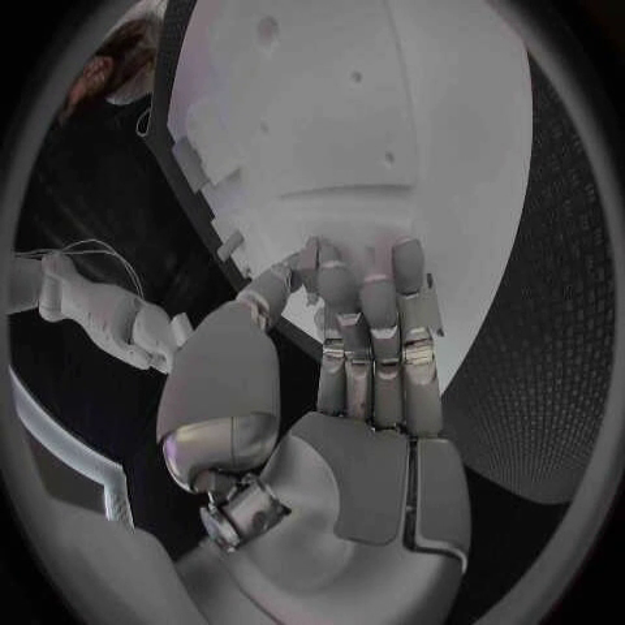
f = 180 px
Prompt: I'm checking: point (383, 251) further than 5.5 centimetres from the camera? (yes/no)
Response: yes

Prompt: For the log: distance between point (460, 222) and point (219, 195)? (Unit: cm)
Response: 27.1 centimetres

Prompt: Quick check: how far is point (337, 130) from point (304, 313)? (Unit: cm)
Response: 22.8 centimetres

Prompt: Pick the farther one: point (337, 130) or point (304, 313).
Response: point (304, 313)

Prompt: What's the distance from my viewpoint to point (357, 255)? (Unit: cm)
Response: 11.6 centimetres

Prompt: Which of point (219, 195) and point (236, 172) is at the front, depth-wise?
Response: point (236, 172)

